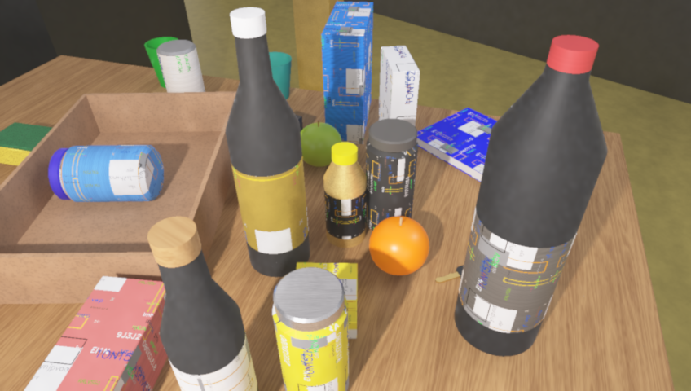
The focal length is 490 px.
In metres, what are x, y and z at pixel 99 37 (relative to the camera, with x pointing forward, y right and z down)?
(1.561, -0.793, -0.507)

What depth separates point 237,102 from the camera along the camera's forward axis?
1.530ft

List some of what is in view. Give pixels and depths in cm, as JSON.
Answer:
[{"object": "can", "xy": [180, 66], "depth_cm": 83.5}, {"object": "bottle", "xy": [198, 315], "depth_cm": 33.4}, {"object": "jar", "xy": [312, 331], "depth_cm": 37.5}]

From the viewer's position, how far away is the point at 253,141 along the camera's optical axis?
0.468m

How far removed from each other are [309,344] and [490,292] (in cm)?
17.8

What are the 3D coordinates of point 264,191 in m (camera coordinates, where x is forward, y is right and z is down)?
(0.503, -0.084, -0.004)

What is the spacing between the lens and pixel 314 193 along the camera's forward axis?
71.2 cm

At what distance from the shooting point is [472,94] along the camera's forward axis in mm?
2675

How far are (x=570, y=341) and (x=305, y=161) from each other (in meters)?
0.438

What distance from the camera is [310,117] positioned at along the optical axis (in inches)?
34.93

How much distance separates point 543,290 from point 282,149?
27.8 cm

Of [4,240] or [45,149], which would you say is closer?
[4,240]

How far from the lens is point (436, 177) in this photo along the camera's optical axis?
739 mm

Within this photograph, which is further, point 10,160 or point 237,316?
point 10,160

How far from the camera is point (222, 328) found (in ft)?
1.142

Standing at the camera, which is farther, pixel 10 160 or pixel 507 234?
pixel 10 160

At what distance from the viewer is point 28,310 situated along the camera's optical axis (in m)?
0.550

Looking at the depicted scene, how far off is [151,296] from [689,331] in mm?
1593
